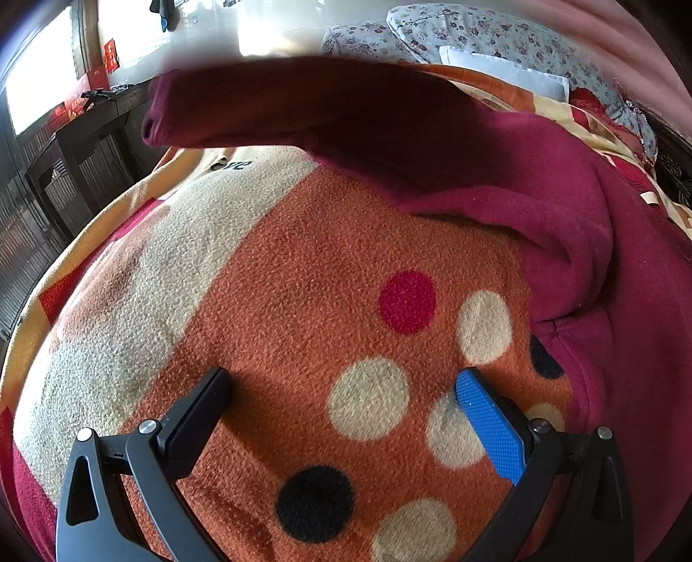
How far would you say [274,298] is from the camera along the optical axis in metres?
0.119

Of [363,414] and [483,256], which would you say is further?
[483,256]

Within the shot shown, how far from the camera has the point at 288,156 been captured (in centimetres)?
18.6

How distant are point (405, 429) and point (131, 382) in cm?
12.5

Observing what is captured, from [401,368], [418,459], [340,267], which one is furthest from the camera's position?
[340,267]

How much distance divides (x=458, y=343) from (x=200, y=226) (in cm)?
15.2

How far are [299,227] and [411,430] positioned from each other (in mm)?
114

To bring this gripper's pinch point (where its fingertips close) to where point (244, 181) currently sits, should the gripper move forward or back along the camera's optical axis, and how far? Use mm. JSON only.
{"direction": "forward", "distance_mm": 34}

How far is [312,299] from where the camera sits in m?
0.119

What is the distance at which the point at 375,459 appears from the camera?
0.082 metres

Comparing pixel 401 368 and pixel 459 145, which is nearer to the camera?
pixel 401 368

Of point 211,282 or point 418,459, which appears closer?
point 418,459

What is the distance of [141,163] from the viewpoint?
1.433 m

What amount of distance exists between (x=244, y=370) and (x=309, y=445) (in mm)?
40

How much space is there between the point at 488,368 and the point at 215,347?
0.394 feet

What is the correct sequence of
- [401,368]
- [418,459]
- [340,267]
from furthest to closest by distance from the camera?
[340,267] > [401,368] > [418,459]

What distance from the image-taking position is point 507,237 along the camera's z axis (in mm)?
139

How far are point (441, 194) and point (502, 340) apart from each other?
85 millimetres

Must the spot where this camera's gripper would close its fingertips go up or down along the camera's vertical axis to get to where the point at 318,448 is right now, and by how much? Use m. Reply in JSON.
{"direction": "down", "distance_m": 0.023}

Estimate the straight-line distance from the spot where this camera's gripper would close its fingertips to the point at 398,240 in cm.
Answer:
6.9

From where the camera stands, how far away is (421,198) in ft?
0.470

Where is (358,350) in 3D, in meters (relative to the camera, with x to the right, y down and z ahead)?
(0.006, 0.024, 0.107)

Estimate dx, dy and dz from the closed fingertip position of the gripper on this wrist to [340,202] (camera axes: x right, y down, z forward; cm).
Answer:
(-0.2, -8.8, 2.3)

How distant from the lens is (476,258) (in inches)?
5.19

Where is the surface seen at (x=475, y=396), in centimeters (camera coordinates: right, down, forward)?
(4.8, 3.9, 8.4)

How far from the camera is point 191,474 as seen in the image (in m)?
0.074

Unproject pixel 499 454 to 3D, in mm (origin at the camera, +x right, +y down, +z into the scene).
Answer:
(49, 52, 62)
